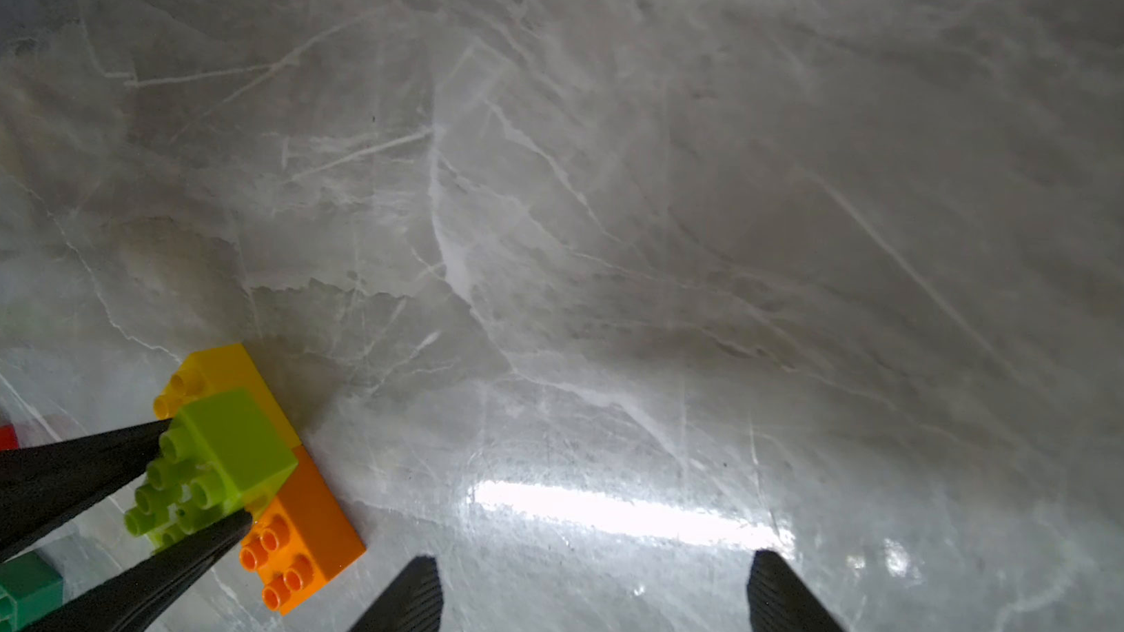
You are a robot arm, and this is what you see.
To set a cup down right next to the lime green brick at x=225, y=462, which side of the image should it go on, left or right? Left.
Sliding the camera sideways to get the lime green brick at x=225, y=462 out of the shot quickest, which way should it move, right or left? Right.
